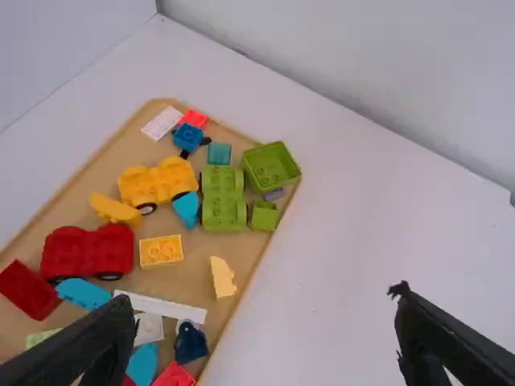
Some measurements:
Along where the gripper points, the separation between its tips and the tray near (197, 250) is 26 cm.
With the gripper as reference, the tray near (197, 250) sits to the left.
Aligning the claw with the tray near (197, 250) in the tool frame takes 8 cm left and 16 cm down.
